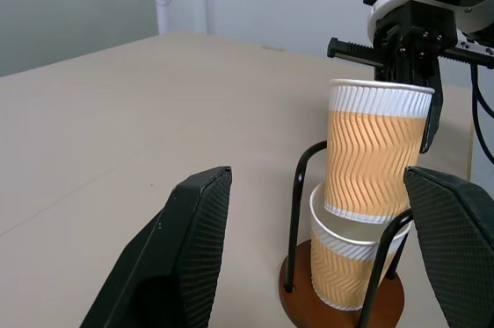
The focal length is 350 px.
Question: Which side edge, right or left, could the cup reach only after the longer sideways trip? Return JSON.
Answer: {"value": "left"}

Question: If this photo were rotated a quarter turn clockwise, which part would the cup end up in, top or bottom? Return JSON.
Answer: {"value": "bottom"}

